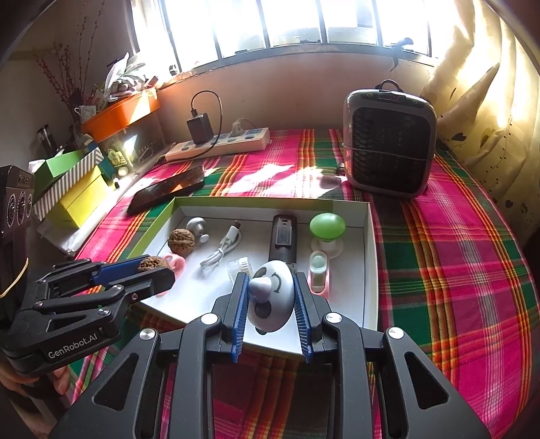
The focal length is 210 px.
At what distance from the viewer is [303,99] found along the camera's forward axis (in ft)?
1.449

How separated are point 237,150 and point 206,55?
0.342m

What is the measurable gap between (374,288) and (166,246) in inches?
9.28

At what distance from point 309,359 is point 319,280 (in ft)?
0.307

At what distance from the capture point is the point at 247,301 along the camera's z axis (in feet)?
0.352

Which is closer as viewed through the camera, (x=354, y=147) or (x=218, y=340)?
(x=218, y=340)

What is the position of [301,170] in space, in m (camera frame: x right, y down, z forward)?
(0.052, -0.089, 0.319)

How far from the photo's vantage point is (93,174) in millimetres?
380

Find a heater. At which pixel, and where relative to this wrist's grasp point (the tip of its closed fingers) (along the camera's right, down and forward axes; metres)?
(387, 148), offset (0.135, -0.125, 0.067)

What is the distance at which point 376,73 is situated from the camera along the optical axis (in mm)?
336

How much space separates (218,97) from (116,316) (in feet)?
1.898

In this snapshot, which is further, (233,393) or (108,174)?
(108,174)

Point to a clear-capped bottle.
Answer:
(240,266)

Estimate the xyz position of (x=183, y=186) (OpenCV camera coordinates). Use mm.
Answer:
(-146, -69, 331)

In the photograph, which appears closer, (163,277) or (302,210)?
(163,277)

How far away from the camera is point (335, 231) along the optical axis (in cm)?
17.5

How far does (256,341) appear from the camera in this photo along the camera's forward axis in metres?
0.148

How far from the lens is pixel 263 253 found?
0.211 m

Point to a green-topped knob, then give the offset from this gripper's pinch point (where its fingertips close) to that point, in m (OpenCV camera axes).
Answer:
[327,226], offset (0.052, -0.037, 0.052)

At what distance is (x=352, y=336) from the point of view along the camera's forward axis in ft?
0.218

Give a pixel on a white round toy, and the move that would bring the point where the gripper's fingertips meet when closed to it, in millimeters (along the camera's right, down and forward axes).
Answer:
(271, 300), offset (1, 3, -21)
